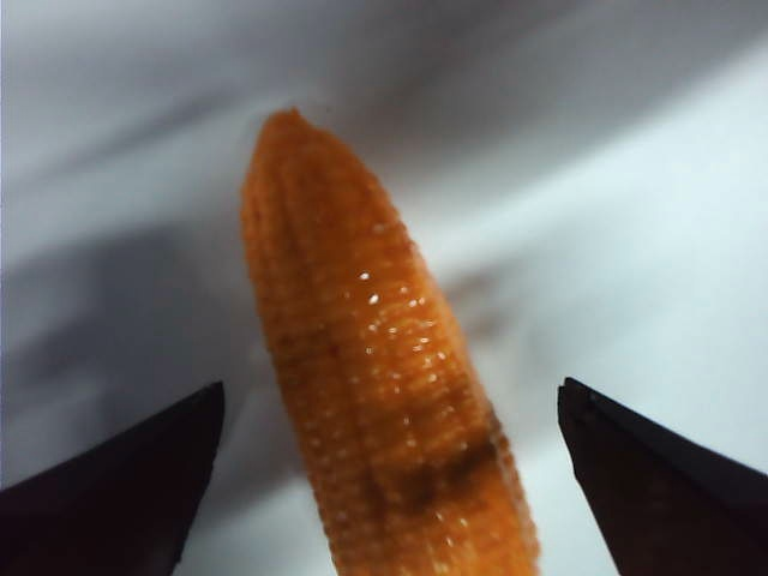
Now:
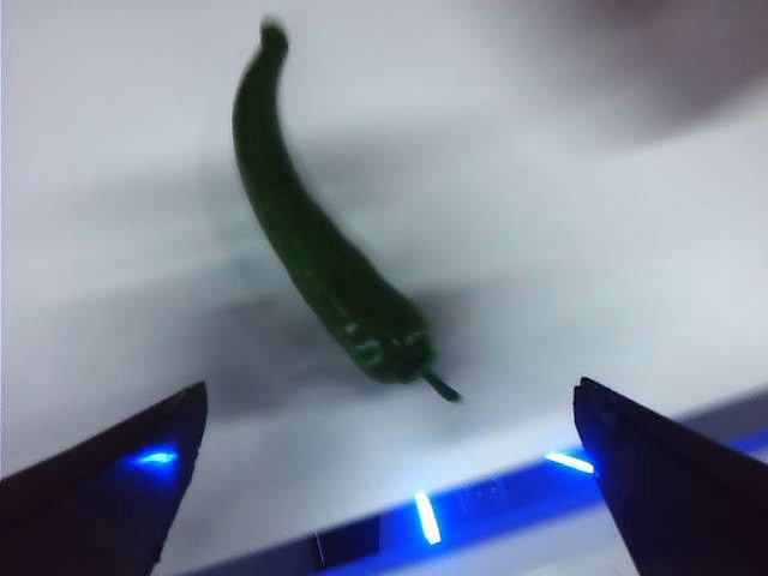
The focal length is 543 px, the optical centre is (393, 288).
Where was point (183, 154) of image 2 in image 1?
out of view
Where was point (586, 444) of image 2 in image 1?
on the gripper
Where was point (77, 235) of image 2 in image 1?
out of view
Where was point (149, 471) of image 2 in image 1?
on the gripper
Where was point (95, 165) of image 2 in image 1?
out of view
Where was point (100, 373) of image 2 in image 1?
out of view
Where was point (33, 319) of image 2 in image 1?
out of view
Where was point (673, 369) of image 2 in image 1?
out of view
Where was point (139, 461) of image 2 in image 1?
on the gripper
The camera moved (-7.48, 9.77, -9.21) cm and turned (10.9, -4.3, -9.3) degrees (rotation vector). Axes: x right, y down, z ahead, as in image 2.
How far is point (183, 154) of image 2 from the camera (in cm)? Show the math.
Same point in image 1: out of view, so can't triangulate
Depth: about 21.5 cm
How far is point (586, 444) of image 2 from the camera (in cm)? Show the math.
Same point in image 1: it moves with the camera, so can't triangulate
Depth: about 11.8 cm
